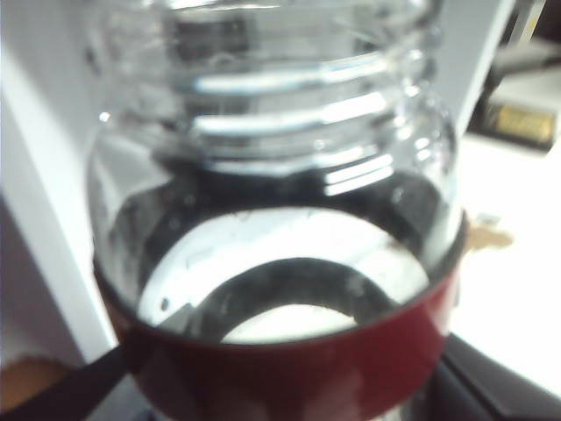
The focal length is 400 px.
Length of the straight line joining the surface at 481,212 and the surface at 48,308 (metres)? 0.320 metres
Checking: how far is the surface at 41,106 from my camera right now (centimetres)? 12.7 centimetres
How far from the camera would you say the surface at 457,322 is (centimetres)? 26.3 centimetres
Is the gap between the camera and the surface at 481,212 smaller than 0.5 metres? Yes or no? yes
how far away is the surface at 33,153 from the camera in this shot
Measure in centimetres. 13.3 centimetres
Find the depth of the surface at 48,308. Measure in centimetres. 16.9 centimetres
